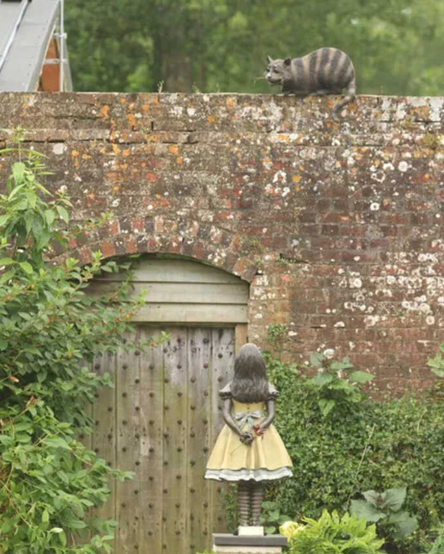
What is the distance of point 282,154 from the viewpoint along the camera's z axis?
61.5 feet

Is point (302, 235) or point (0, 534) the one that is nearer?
point (0, 534)

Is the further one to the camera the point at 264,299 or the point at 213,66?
the point at 213,66

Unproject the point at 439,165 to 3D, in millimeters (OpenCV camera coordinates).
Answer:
(1603, -822, 18856)

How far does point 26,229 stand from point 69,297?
0.91 metres

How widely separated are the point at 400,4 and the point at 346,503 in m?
25.5

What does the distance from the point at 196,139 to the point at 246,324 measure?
142 centimetres

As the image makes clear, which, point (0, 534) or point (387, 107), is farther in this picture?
point (387, 107)

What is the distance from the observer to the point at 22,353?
53.1ft

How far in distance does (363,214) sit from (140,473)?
2.53 m

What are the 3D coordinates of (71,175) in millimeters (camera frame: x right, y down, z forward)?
(-1097, -744, 18704)

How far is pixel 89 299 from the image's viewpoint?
18.0 m

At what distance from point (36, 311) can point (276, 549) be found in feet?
7.94

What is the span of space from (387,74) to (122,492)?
77.5 ft

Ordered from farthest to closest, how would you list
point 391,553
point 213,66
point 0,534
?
point 213,66, point 391,553, point 0,534

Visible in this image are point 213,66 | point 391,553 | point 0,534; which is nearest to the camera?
point 0,534

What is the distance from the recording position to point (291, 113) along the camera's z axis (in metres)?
18.8

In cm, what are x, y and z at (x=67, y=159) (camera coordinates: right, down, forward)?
(-113, -86, 1873)

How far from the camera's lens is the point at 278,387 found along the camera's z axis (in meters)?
18.5

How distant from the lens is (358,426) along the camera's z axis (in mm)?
18328

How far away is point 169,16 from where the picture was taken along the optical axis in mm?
40620

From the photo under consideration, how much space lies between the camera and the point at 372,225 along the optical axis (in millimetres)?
18795

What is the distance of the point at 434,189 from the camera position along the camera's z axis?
1882cm
